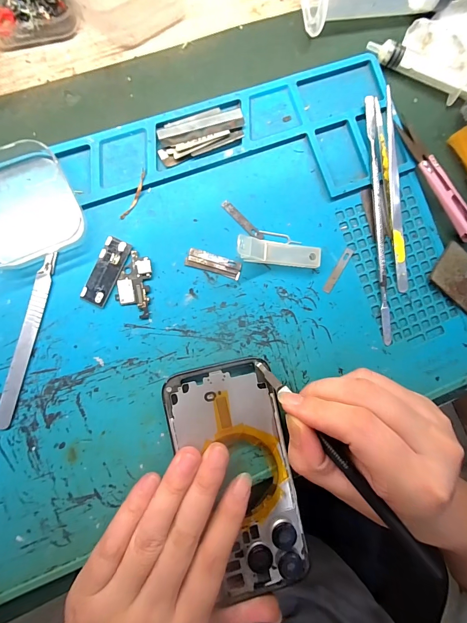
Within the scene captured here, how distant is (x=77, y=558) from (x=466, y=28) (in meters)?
0.460

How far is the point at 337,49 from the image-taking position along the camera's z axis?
0.226 meters

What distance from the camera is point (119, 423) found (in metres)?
0.201

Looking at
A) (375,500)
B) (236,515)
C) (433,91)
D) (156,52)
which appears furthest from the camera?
(433,91)

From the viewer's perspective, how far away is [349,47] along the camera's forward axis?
22.6 cm

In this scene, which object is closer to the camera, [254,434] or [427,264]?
[254,434]

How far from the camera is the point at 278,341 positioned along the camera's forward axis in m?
0.215

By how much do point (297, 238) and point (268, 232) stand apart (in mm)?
21

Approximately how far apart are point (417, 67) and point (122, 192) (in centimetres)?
22.8

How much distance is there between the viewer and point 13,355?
7.55 inches

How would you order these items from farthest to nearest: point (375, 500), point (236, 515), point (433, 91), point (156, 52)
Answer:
point (433, 91)
point (156, 52)
point (236, 515)
point (375, 500)

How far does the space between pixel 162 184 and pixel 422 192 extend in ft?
0.612

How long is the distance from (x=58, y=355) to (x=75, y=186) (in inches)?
4.17

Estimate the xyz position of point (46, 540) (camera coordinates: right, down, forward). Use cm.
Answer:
(-11.4, 14.0, 19.2)

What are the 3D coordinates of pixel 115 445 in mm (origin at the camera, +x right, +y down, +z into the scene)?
(-75, 85, 200)

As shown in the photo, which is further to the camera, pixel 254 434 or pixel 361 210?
pixel 361 210

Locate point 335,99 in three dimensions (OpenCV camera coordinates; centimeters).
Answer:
(7.3, -15.2, 22.5)

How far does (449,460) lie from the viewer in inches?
6.19

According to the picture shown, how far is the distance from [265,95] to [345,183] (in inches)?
3.20

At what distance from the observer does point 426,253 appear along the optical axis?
0.231 metres

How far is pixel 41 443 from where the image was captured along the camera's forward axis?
0.637 feet

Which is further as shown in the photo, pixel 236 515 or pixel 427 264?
pixel 427 264

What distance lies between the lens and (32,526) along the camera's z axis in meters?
0.191
